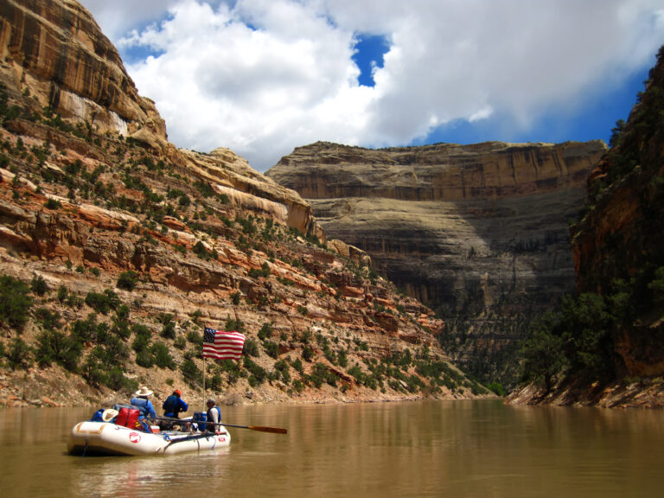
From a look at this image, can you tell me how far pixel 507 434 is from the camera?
2016 centimetres

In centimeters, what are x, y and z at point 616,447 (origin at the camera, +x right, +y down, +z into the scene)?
(719, 501, 1476)

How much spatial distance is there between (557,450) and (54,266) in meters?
34.8

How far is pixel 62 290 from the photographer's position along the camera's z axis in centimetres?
3750

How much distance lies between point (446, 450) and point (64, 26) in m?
61.3

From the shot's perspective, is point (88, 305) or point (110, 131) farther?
point (110, 131)

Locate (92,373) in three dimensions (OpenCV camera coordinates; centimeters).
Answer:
(-1319, 685, 3228)

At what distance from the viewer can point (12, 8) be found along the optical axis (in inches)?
2158

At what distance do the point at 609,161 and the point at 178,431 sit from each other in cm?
4066

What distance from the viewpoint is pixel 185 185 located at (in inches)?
2571

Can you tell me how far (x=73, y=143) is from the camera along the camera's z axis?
51.9 m

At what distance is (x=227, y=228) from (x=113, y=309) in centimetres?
2420

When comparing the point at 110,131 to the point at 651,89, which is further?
the point at 110,131

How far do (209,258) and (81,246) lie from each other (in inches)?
523

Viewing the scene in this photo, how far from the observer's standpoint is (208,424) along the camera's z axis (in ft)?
57.8

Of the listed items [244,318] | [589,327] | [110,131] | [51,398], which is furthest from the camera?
[110,131]

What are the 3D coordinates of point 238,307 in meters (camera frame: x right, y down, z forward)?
(-8.34, 5.19, 52.03)

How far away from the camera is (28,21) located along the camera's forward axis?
56031 millimetres

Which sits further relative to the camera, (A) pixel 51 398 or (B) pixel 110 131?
(B) pixel 110 131

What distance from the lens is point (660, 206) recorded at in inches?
1209

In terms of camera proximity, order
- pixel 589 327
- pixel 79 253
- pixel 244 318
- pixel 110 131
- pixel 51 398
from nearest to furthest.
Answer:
pixel 51 398 < pixel 589 327 < pixel 79 253 < pixel 244 318 < pixel 110 131

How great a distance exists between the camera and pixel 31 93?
55438 millimetres

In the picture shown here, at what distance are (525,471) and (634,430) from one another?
7.97 meters
